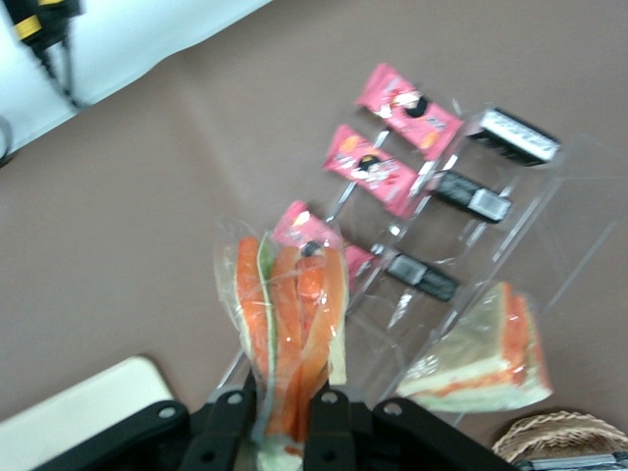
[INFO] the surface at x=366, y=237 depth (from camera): 533 mm
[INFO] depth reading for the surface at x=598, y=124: 482 mm
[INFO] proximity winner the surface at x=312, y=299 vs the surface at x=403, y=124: the surface at x=312, y=299
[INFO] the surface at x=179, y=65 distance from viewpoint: 542 mm
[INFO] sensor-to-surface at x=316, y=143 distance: 529 mm
